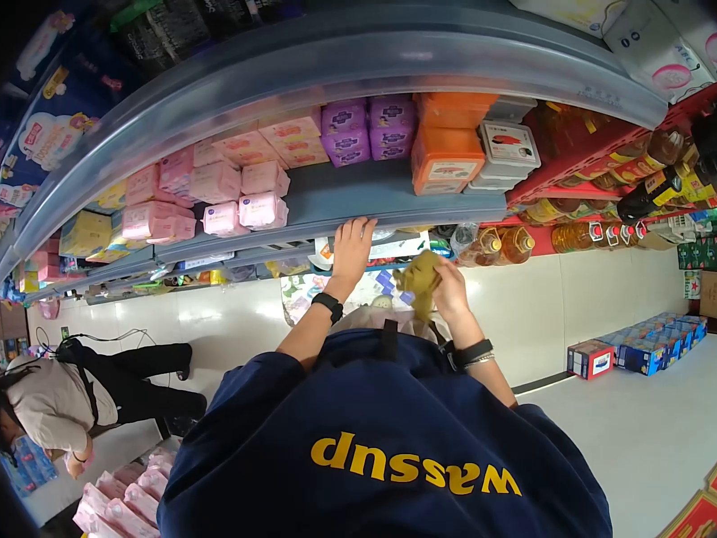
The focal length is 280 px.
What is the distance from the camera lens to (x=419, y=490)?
0.17 metres

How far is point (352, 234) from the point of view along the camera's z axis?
51.8cm

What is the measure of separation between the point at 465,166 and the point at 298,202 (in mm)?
351

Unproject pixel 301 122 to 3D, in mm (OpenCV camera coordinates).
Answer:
(-92, -229, 384)

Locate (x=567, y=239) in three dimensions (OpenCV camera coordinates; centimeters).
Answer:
(107.7, -16.4, 113.1)

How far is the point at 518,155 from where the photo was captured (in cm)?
36.7

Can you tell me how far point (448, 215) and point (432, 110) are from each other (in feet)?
0.85

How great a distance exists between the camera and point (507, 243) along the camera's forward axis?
3.761 feet

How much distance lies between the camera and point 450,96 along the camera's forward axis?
1.171 feet

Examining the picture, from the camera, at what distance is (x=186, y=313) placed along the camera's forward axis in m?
1.52

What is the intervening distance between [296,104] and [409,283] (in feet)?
1.39

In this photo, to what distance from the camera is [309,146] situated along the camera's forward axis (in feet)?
1.57

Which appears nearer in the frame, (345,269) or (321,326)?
(321,326)

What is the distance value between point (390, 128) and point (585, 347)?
166.7 cm

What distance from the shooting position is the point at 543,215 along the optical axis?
0.75 metres

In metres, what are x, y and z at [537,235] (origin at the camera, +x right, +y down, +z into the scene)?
(1.045, -0.205, 1.373)

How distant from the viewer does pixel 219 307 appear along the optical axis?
5.118 ft

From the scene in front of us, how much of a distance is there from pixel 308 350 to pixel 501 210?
498 millimetres

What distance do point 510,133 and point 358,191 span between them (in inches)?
12.73
